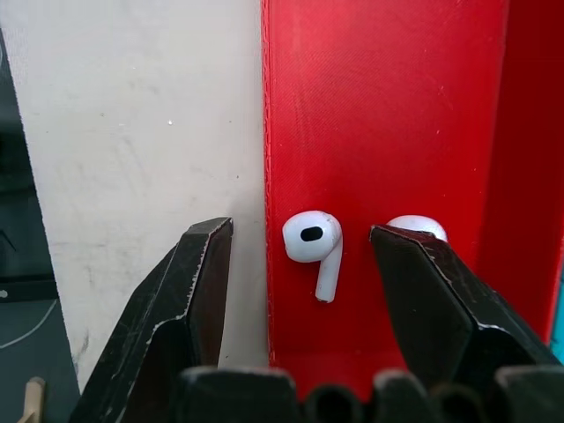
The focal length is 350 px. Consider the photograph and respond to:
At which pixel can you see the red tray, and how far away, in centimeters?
(388,115), 10.4 centimeters

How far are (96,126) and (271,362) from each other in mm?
92

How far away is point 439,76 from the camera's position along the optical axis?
0.104 m

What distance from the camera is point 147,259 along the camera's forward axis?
11.2cm

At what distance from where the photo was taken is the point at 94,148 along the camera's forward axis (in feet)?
0.346

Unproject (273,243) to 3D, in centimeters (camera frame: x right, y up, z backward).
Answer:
(-0.2, -1.1, -11.1)

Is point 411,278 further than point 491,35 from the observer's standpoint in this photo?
No

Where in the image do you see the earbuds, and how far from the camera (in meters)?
(313, 247), 0.101 meters

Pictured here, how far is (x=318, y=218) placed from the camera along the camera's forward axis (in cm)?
10.1

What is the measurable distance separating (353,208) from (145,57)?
0.249 ft

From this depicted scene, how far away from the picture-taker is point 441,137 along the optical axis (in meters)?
0.108

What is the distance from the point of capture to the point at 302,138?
4.13 inches

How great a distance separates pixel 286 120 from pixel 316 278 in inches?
2.00

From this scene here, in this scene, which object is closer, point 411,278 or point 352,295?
point 411,278

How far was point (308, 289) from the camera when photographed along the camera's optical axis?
113mm

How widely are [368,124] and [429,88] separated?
0.071ft

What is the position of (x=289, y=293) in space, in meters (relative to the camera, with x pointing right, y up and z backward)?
(0.003, -0.027, -0.113)

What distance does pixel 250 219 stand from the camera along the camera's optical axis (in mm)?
109

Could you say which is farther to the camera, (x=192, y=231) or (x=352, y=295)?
(x=352, y=295)
